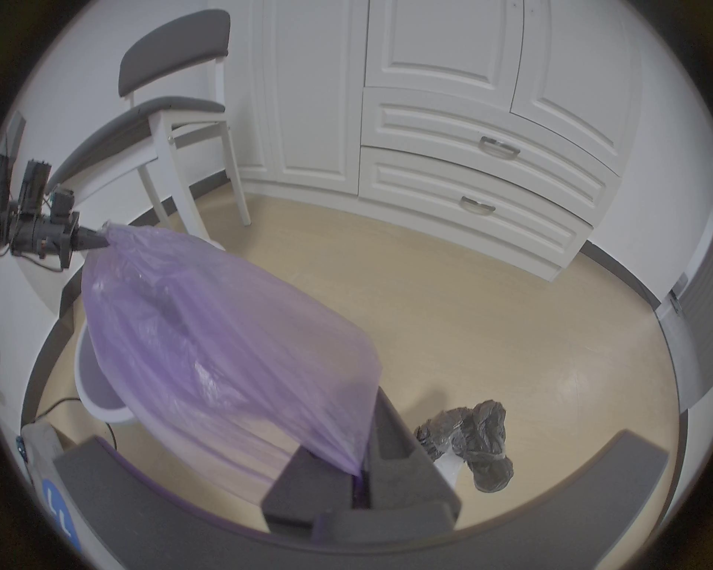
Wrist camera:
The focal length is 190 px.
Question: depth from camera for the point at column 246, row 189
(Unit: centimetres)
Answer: Maybe 87.7 cm.

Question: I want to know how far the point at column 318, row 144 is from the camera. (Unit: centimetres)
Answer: The depth is 57.8 cm.

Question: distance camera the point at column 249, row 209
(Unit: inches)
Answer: I'd say 29.9 in.

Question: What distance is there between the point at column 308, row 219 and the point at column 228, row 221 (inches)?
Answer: ~13.8 in

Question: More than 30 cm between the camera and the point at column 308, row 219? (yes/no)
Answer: Yes

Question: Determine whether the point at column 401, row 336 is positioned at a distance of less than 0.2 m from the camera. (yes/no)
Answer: No

